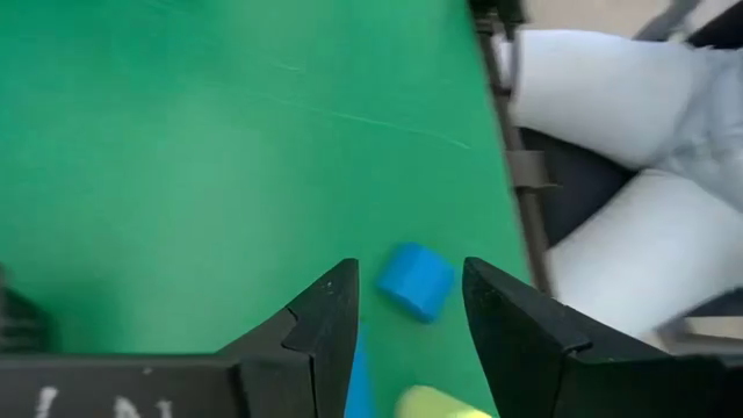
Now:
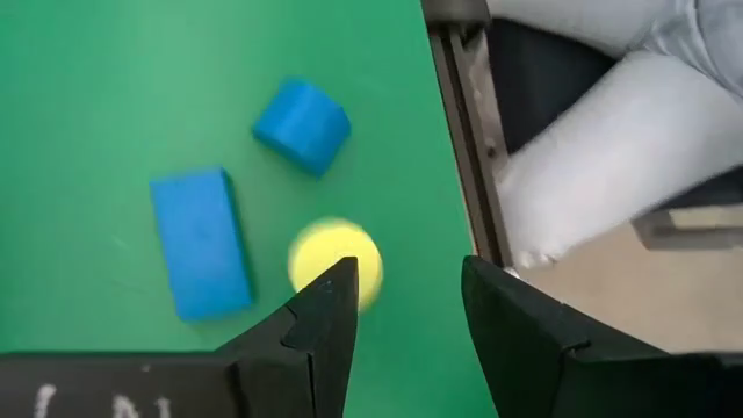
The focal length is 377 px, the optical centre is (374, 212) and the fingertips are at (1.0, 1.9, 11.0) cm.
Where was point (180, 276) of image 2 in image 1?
out of view
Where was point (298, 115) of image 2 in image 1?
[415, 271]
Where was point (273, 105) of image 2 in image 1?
[394, 264]
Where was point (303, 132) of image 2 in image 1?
[418, 285]
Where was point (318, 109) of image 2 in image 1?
[430, 266]
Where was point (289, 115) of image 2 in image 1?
[408, 271]
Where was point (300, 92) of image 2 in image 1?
[416, 253]
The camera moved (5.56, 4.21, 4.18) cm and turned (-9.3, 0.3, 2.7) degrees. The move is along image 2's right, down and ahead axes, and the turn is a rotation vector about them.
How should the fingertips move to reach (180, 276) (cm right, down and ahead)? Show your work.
Match in image 1: out of view, so can't triangulate
Depth ≈ 14.6 cm
Right of the camera = (x - centre x) × depth / focal length = (180 - 374) × 14.6 / 377 = -7.5 cm
Down from the camera = (y - centre y) × depth / focal length = (276 - 212) × 14.6 / 377 = 2.5 cm
Offset = (right, down, depth) - fingertips = (-7.5, 2.5, 14.6) - (1.0, 1.9, 11.0) = (-8.5, 0.6, 3.6) cm
Between the fingers? no
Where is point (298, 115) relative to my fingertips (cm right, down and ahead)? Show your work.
Match in image 1: (415, 271)
Lens distortion: small
Corrected for the turn = (415, 271) rotated by (9.3, -0.3, -2.7) degrees = (414, 207)
Disparity in x = 414 - 298 = 116 px
Pixels from centre = 414 - 374 = 40 px
Depth = (focal length × move right - pixels from centre × move ahead) / disparity = (377 × 5.56 - 40 × 4.18) / 116 = (2096.12 - 167.2) / 116 = 1928.92 / 116 = 16.6 cm
Right of the camera = (x - centre x) × depth / focal length = (298 - 374) × 16.6 / 377 = -3.3 cm
Down from the camera = (y - centre y) × depth / focal length = (115 - 212) × 16.6 / 377 = -4.3 cm
Offset = (right, down, depth) - fingertips = (-3.3, -4.3, 16.6) - (1.0, 1.9, 11.0) = (-4.3, -6.2, 5.6) cm
Between the fingers? no
